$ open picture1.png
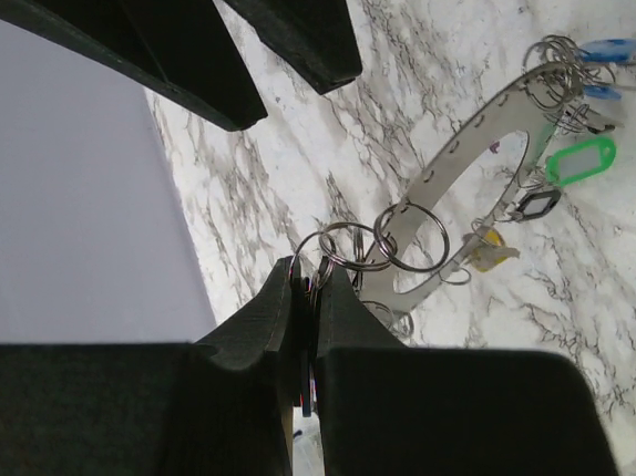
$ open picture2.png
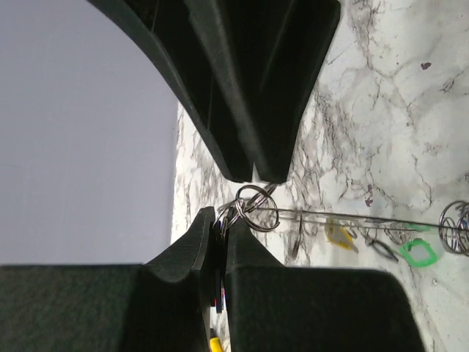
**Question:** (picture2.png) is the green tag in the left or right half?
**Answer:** Right

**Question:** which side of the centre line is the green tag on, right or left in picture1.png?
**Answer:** Right

